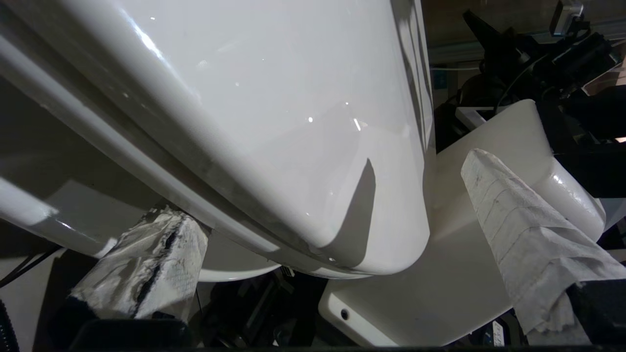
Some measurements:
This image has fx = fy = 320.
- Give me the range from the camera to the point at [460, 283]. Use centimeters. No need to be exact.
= 28
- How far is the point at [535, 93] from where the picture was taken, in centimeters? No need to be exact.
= 54
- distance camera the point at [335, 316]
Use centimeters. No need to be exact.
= 33
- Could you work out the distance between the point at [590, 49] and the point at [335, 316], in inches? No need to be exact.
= 22
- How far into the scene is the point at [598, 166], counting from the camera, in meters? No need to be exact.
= 0.22
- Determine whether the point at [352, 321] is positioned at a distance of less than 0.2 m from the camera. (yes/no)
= No.
